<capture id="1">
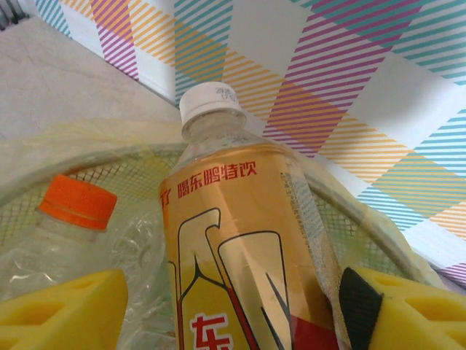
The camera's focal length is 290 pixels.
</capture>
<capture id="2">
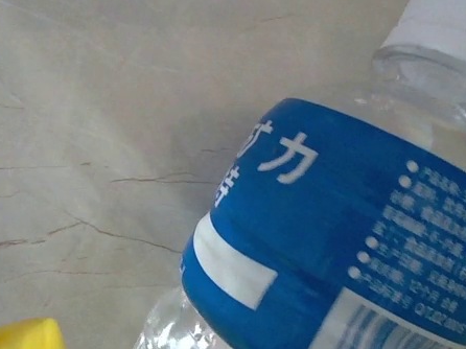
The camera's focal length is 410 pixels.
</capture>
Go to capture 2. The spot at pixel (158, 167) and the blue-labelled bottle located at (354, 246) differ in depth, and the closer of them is the blue-labelled bottle located at (354, 246).
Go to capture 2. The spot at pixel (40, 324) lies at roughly 8.7 cm from the camera.
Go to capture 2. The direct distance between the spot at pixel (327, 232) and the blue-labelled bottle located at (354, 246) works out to 0.5 cm.
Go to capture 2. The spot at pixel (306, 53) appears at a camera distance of 12.4 cm.
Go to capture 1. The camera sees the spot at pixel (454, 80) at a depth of 25.9 cm.
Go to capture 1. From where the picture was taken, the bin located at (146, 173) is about 15.7 cm away.
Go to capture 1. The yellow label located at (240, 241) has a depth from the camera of 9.4 cm.
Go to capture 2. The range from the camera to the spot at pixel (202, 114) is 12.4 cm.
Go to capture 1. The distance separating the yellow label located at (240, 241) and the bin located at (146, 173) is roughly 8.3 cm.
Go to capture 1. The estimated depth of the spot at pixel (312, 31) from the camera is 29.9 cm.
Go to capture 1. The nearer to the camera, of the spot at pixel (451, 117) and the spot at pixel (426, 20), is the spot at pixel (426, 20).
